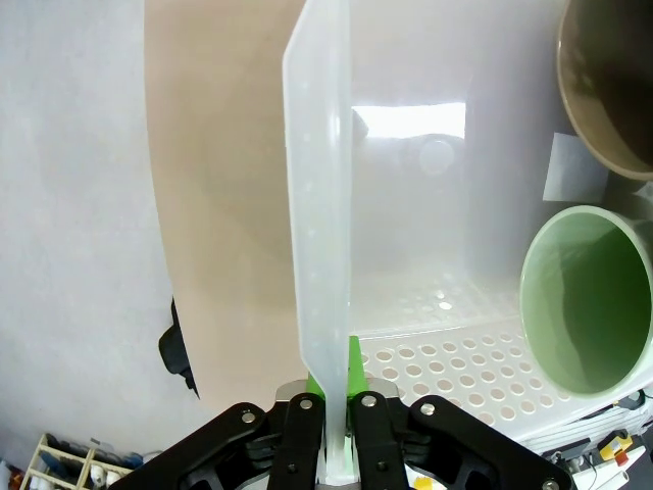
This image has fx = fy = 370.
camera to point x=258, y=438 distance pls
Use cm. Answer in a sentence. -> Seen from the camera, point x=258, y=438 lies at a depth of 9.1 cm.
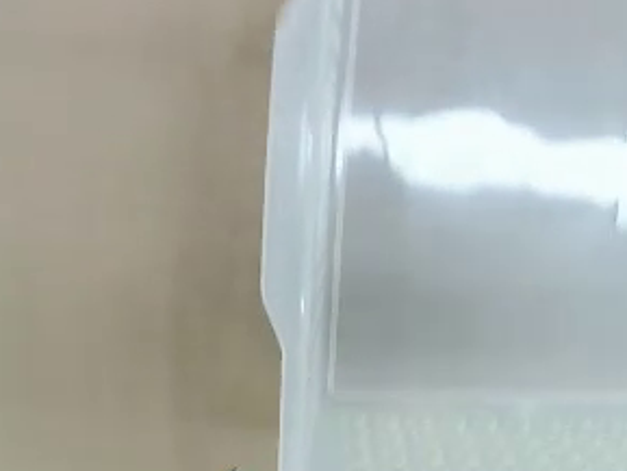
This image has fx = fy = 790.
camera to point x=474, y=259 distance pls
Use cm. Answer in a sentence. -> Seen from the camera, point x=474, y=259 lies at a depth of 27.7 cm.
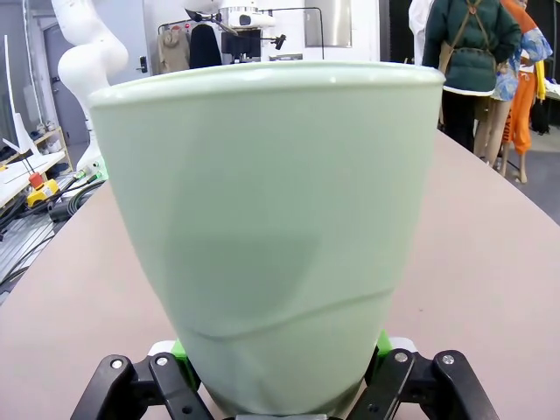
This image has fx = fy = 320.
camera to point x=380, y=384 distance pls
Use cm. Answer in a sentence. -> Seen from the camera, point x=380, y=384 lies at a depth of 8.3 cm.
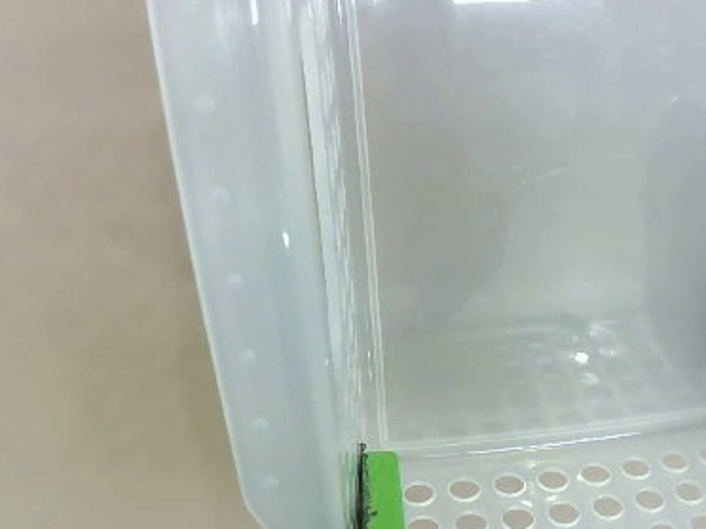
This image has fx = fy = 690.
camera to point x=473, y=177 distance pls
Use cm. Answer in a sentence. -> Seen from the camera, point x=473, y=177 lies at a depth of 17.5 cm.
